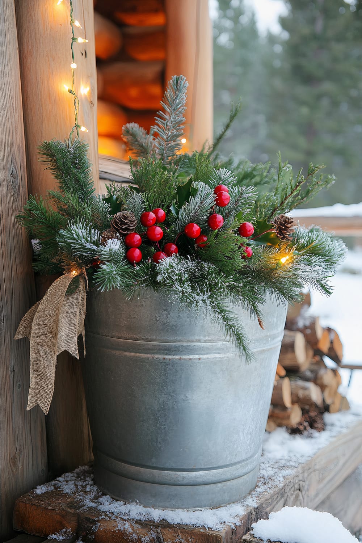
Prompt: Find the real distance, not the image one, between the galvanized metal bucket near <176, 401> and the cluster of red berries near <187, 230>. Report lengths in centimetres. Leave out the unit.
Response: 25.0

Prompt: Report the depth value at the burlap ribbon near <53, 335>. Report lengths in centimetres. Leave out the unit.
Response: 94.7

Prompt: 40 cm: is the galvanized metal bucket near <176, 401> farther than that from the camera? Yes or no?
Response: yes

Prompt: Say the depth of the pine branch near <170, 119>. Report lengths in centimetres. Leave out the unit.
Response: 103.8

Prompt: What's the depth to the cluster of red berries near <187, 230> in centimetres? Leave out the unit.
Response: 90.6

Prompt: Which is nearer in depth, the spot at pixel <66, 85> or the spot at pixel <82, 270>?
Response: spot at pixel <82, 270>

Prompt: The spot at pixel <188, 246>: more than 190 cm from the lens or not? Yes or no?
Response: no

